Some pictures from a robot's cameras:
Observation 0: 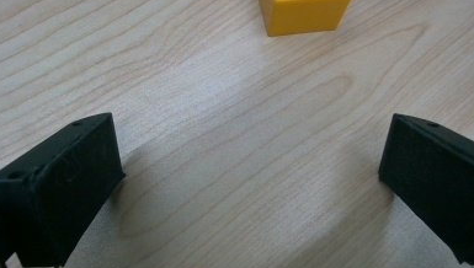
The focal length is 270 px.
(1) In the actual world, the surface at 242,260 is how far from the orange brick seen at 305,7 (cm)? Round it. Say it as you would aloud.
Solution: Ten centimetres.
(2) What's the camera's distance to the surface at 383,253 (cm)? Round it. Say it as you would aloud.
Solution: Nine centimetres.
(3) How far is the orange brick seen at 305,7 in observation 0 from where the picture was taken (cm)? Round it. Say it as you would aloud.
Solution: Eleven centimetres.
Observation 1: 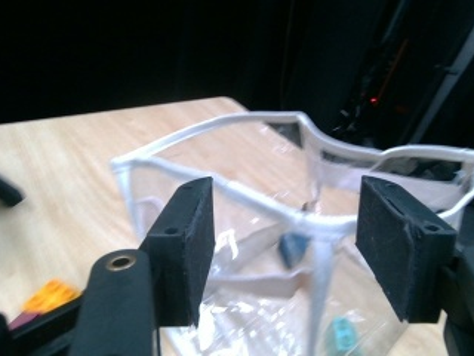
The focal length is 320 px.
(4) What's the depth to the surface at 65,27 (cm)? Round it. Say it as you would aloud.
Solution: One hundred sixteen centimetres.
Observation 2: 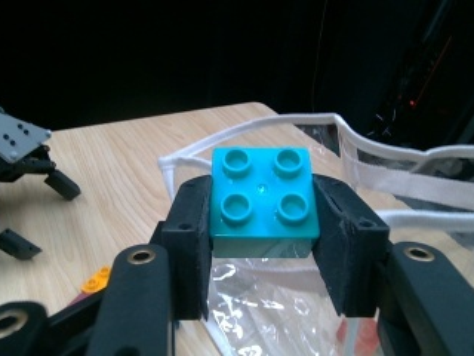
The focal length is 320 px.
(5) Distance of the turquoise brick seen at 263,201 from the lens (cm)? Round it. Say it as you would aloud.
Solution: Ten centimetres.
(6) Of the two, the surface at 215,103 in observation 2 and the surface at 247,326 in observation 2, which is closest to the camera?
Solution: The surface at 247,326 in observation 2.
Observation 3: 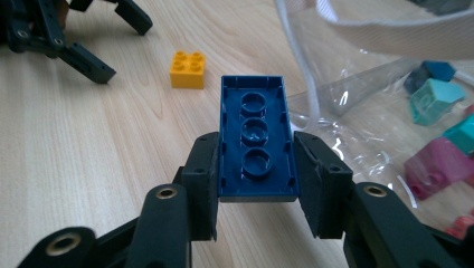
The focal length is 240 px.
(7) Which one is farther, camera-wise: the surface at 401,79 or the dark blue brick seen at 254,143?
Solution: The surface at 401,79.
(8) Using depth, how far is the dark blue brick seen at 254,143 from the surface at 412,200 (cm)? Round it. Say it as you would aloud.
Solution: Sixteen centimetres.
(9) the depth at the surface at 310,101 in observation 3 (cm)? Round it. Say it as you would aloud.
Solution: Seventeen centimetres.
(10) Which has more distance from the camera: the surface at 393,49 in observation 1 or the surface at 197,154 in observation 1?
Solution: The surface at 393,49 in observation 1.
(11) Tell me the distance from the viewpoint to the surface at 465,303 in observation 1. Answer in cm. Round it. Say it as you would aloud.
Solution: Six centimetres.
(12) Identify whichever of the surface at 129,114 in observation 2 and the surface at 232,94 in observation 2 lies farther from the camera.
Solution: The surface at 232,94 in observation 2.
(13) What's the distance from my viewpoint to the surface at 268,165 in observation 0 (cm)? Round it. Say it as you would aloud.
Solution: Ten centimetres.
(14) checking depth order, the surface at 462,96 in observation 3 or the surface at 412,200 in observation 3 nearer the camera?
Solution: The surface at 412,200 in observation 3.
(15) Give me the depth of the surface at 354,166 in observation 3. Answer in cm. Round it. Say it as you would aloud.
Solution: Twenty centimetres.
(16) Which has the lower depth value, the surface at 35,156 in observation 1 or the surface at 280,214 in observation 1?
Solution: The surface at 280,214 in observation 1.
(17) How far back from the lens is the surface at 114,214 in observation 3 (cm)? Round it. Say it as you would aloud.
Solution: Sixteen centimetres.
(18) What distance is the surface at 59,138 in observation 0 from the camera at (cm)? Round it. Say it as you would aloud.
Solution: Six centimetres.
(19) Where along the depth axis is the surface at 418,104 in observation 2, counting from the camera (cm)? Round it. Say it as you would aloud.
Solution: One hundred ninety-four centimetres.
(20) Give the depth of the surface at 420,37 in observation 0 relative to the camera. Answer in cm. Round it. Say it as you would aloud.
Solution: Twelve centimetres.
